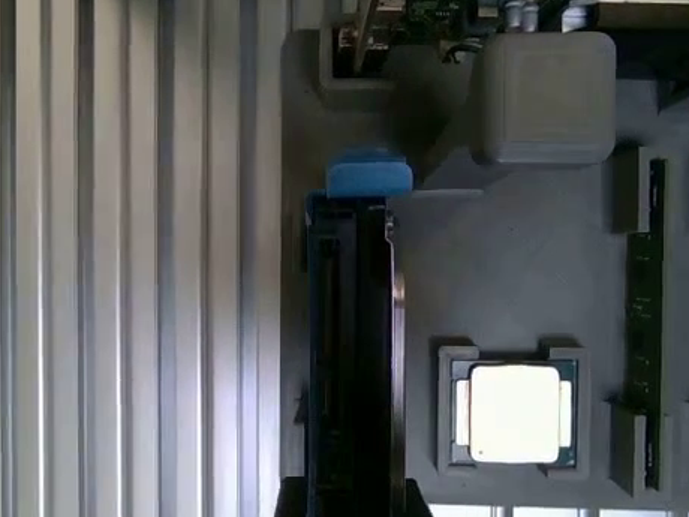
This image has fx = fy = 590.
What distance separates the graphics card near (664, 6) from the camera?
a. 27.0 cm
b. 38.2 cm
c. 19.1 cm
c.
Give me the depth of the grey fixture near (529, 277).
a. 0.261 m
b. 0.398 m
a.
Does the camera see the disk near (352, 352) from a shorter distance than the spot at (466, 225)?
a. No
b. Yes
b.
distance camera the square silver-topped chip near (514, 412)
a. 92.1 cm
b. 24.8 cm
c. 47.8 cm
b.
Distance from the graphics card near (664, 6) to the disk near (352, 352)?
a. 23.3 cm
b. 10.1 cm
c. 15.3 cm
c.
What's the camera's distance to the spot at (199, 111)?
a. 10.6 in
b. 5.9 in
a.
